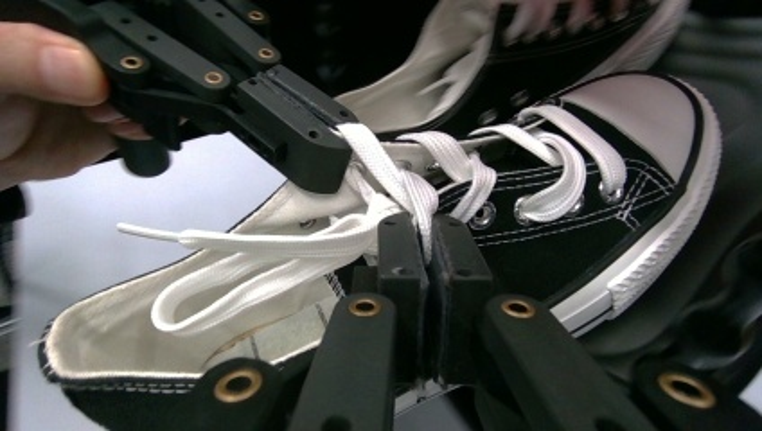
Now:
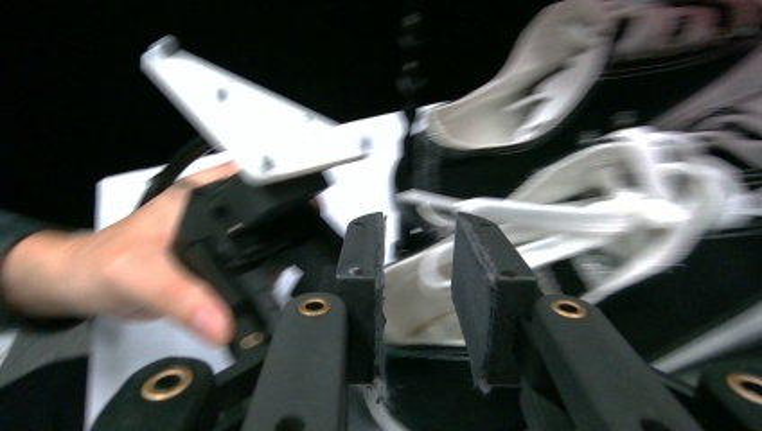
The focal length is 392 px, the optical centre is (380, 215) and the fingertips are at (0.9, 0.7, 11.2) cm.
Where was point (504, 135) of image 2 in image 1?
[420, 118]
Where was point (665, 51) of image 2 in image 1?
[552, 35]
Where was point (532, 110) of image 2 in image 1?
[443, 93]
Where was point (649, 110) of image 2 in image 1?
[545, 87]
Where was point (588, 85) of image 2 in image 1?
[478, 69]
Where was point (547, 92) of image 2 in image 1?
[451, 76]
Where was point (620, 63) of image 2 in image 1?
[516, 46]
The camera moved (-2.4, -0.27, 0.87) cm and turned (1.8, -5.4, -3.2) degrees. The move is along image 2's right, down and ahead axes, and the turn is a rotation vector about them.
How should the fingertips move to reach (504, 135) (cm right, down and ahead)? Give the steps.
Same point in image 1: (420, 118)
Lens distortion: small
With the camera's turn undone = (420, 118) rotated by (-1.8, 5.4, 3.2) degrees = (462, 133)
Shift in x = 462 - 504 = -42 px
Pixels from centre = 462 - 380 = 82 px
Depth = (focal length * move right - pixels from centre * move ahead) / shift = (392 * (-2.4) - 82 * 0.87) / (-42) = (-940.8 - 71.34) / (-42) = -1012.14 / (-42) = 24.1 cm
Right of the camera = (x - centre x) * depth / focal length = (504 - 380) * 24.1 / 392 = 7.6 cm
Down from the camera = (y - centre y) * depth / focal length = (135 - 215) * 24.1 / 392 = -4.9 cm
From the fingertips = (right, down, depth) - fingertips = (7.6, -4.9, 24.1) - (0.9, 0.7, 11.2) = (6.7, -5.6, 12.9) cm
Between the fingers? no
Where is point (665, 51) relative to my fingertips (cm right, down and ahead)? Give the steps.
Same point in image 1: (552, 35)
Lens distortion: small
With the camera's turn undone = (552, 35) rotated by (-1.8, 5.4, 3.2) degrees = (605, 53)
Shift in x = 605 - 665 = -60 px
Pixels from centre = 605 - 380 = 225 px
Depth = (focal length * move right - pixels from centre * move ahead) / shift = (392 * (-2.4) - 225 * 0.87) / (-60) = (-940.8 - 195.75) / (-60) = -1136.55 / (-60) = 18.9 cm
Right of the camera: about 13.9 cm
Down from the camera: about -8.0 cm
From the fingertips = (right, down, depth) - fingertips = (13.9, -8.0, 18.9) - (0.9, 0.7, 11.2) = (13.0, -8.7, 7.7) cm
Between the fingers? no
